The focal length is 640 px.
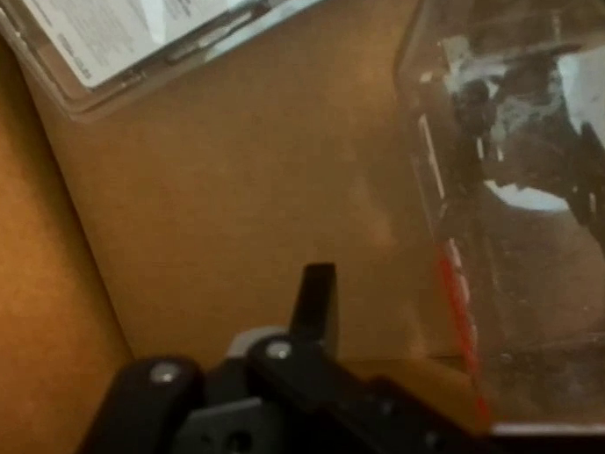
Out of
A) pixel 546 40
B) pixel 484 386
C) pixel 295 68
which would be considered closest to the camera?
pixel 546 40

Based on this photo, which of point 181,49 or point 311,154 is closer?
point 181,49

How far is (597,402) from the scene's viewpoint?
18.9 centimetres

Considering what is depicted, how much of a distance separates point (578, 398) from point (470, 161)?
0.285 ft

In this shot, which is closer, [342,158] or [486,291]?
[486,291]

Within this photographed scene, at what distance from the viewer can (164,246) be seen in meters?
0.266

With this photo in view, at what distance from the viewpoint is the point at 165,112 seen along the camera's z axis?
240mm

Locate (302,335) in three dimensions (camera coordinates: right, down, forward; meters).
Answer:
(0.000, 0.021, 0.124)

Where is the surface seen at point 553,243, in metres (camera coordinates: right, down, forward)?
(0.068, 0.005, 0.167)

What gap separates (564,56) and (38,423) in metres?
0.211

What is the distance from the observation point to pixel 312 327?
0.127m

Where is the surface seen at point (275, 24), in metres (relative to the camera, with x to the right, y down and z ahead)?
(-0.008, -0.067, 0.215)

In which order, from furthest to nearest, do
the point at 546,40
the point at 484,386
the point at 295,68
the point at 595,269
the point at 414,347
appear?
the point at 414,347, the point at 295,68, the point at 484,386, the point at 595,269, the point at 546,40

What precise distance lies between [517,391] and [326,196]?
96 millimetres

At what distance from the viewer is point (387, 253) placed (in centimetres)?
24.1

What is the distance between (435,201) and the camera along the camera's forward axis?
17.6 centimetres

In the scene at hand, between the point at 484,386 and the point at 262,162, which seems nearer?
the point at 484,386

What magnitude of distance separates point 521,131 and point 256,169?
112 millimetres

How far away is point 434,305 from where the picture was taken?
244 mm

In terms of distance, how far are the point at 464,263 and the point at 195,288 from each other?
12.8cm

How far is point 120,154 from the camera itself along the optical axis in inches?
9.94

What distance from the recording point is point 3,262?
23.5cm

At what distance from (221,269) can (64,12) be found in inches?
4.18
